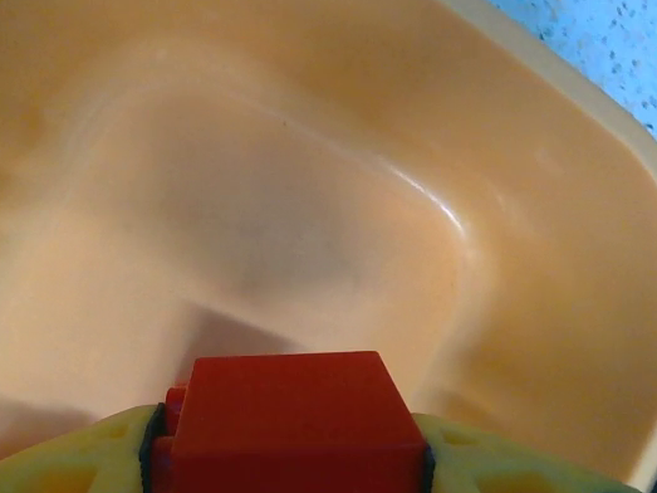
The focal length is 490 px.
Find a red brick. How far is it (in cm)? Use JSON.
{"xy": [287, 443], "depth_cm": 7.6}
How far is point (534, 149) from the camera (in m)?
0.107
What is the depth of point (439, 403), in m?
0.155
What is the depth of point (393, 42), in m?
0.097
